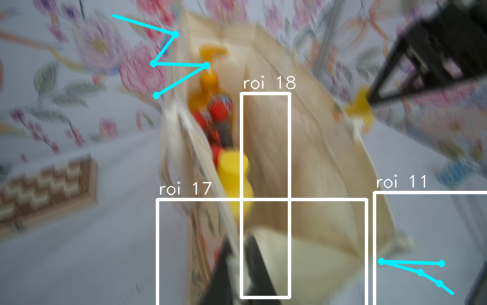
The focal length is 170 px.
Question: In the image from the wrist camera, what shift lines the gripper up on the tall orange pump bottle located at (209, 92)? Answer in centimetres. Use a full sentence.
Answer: Lining up the fingers on the tall orange pump bottle located at (209, 92) means moving them 5.8 cm left and 3.1 cm up.

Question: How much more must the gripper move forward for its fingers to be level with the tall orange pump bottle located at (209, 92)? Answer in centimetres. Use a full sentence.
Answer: Measured along the approach axis, the fingertips are short of the tall orange pump bottle located at (209, 92) by 26.4 cm.

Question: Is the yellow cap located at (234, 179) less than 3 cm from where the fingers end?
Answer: No

